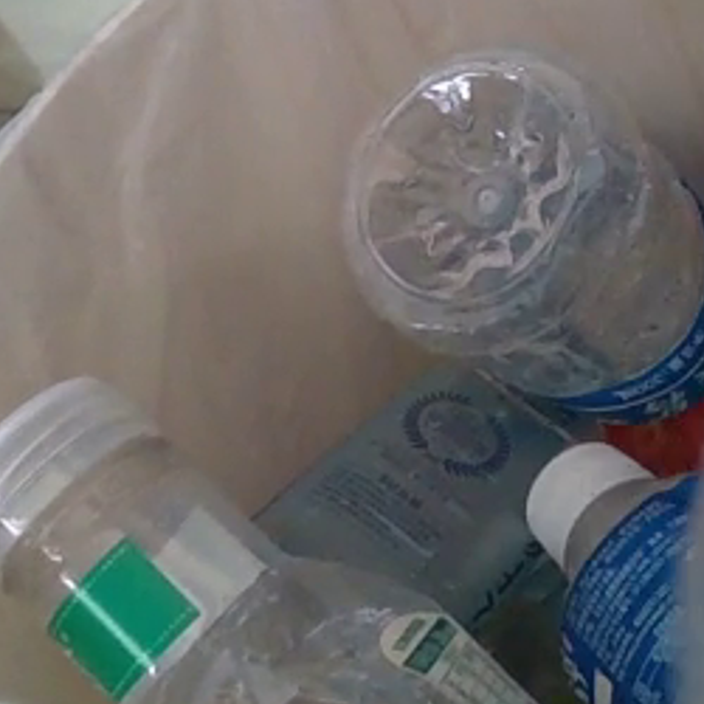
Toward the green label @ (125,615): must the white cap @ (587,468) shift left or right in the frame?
Left
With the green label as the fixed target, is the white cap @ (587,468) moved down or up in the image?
Down
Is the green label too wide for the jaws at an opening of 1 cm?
Yes
